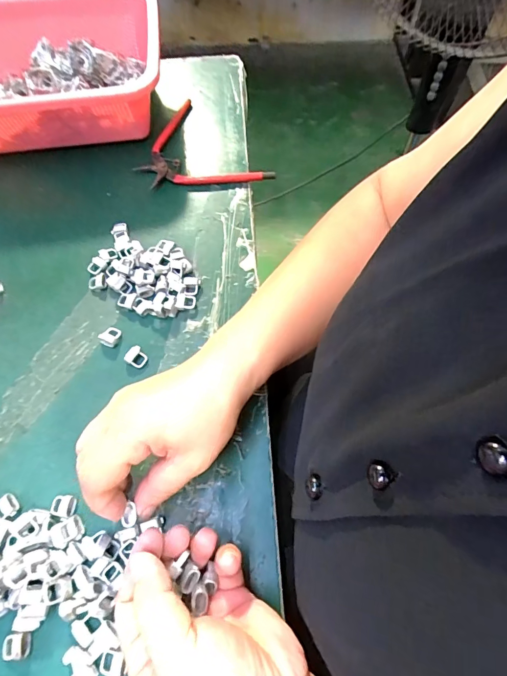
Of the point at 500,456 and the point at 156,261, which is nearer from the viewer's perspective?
the point at 500,456

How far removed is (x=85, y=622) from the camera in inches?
9.50

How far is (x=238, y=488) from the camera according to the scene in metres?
0.278

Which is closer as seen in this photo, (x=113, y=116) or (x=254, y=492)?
(x=254, y=492)

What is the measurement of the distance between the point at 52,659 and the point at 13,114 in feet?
1.518

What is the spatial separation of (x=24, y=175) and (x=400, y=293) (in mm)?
440

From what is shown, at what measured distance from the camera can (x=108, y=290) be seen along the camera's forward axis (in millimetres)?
355

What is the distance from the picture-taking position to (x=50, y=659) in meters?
0.237

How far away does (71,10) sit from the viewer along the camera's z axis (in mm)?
441

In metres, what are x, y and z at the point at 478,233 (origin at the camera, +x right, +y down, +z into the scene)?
(0.093, -0.043, 0.158)

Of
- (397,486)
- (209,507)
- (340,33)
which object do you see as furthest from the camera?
(340,33)

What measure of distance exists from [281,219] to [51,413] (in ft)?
3.901

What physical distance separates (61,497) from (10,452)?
0.059m

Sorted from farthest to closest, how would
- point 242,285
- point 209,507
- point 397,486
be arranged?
point 242,285
point 209,507
point 397,486

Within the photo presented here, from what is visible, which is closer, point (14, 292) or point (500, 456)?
point (500, 456)

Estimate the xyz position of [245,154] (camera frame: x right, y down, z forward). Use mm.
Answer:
(-9, -207, 433)

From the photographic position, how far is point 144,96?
0.384 m

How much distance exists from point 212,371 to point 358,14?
2321 mm

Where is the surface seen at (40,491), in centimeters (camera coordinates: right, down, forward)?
(-15.5, 11.2, 27.9)

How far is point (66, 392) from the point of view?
31.5 cm

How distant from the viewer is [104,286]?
1.156 feet

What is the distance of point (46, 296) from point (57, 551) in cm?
21.6

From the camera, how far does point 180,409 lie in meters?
0.225
